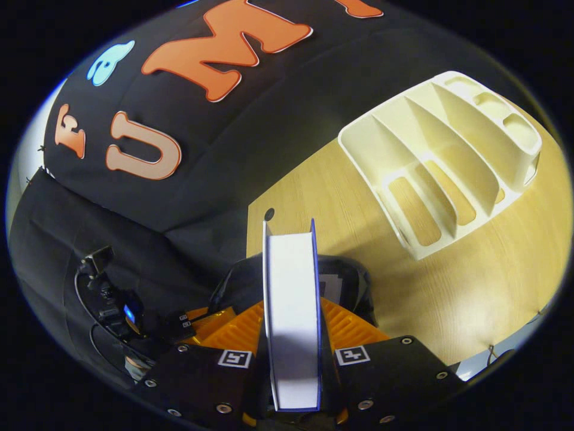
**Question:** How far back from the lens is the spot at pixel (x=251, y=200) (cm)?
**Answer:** The spot at pixel (x=251, y=200) sits about 84.0 centimetres away.

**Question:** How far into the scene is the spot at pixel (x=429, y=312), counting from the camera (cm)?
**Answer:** Approximately 23.0 centimetres.

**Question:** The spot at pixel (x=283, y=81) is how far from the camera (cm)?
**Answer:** Maybe 38.1 centimetres.

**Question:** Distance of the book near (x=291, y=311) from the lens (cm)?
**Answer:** Around 10.7 centimetres.

